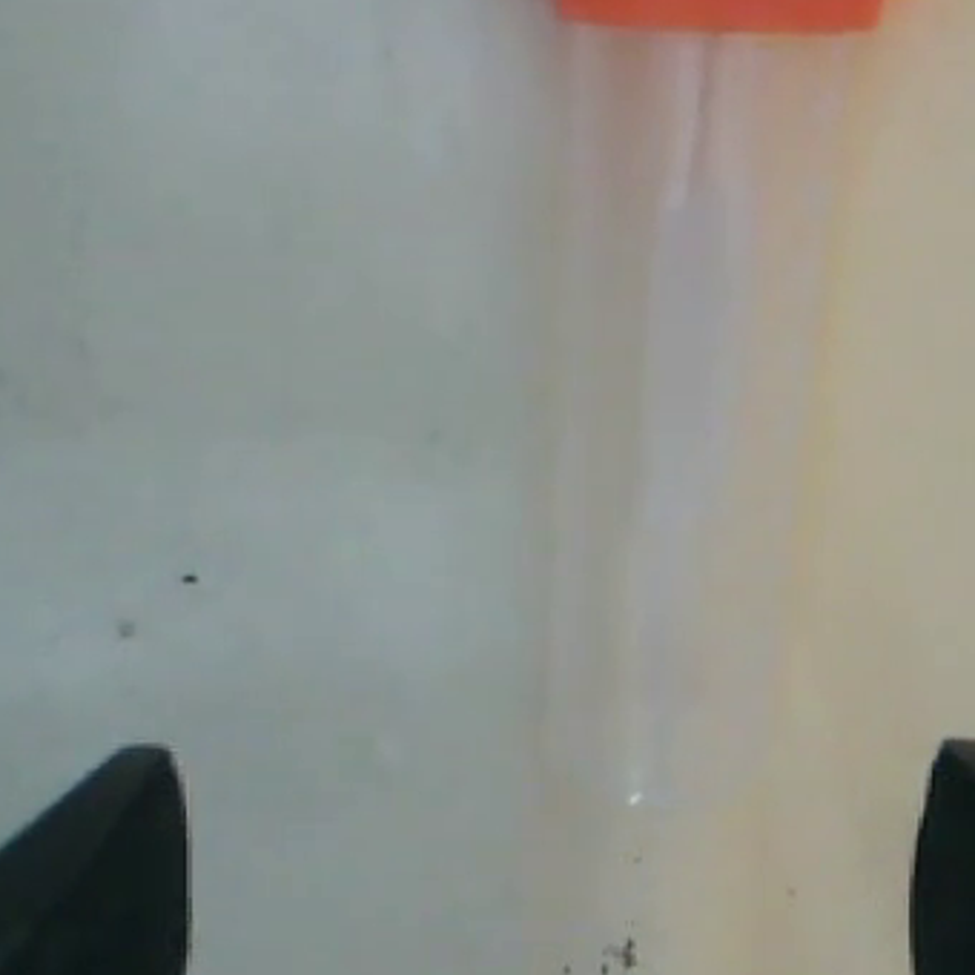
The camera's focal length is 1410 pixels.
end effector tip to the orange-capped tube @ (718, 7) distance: 3.2 in
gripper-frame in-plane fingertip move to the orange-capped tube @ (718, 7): 0.6 in right; 2.6 in up
